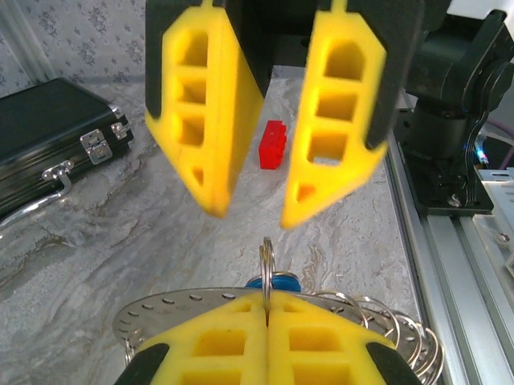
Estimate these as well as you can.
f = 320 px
Of the two upright gridlines in a rule-of-thirds overlay, which one, right or left, is closer to the black case at [56, 123]?
Answer:
left
If the camera had to dodge the black case at [56, 123], which way should it dodge, right or left?
Answer:
right
